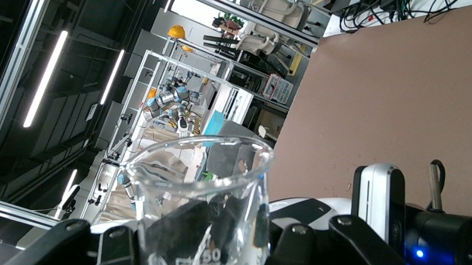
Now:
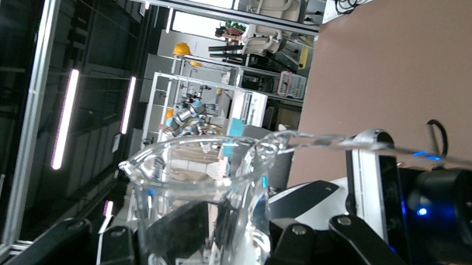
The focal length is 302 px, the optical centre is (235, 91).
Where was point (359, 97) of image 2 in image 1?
[345, 116]
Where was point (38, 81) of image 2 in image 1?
[27, 36]
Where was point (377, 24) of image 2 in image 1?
[377, 49]
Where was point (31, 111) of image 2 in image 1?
[14, 66]
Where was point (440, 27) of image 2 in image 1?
[438, 66]
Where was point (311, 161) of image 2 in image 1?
[286, 168]
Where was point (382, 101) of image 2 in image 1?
[368, 124]
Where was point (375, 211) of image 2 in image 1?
hidden
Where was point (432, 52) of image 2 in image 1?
[426, 88]
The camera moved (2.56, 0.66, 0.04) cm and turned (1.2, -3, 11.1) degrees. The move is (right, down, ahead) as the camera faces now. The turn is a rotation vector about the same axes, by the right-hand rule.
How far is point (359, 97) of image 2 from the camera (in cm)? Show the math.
Same point in image 1: (345, 116)
Lens distortion: small
Without the rotation = (345, 116) rotated by (-1.2, 3, -11.1) degrees = (367, 99)
Shift in x = 367 - 359 = 8 px, too small to triangulate
Depth ≈ 88.2 cm
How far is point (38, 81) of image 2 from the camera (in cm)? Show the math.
Same point in image 1: (27, 36)
Lens distortion: small
Without the rotation = (27, 36) rotated by (-1.2, 3, -11.1) degrees = (44, 82)
Shift in x = 44 - 38 = 6 px, too small to triangulate
Depth ≈ 122.5 cm
